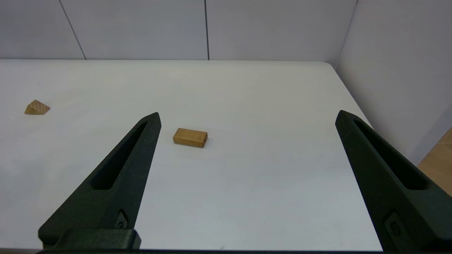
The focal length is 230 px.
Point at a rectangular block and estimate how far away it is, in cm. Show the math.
Position in the image: (187, 137)
Edges: (174, 134), (206, 140)
Apparent span = √((206 − 174)² + (140 − 134)²) = 33 px
Physical span ≈ 6.0 cm
Distance from the camera = focal length × physical span / apparent span = 230 × 6.0 / 33 = 41.8 cm
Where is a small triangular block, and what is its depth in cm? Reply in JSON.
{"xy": [36, 108], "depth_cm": 49.5}
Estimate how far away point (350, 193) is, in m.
0.330
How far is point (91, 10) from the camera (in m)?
0.615
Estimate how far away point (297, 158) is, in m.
0.384
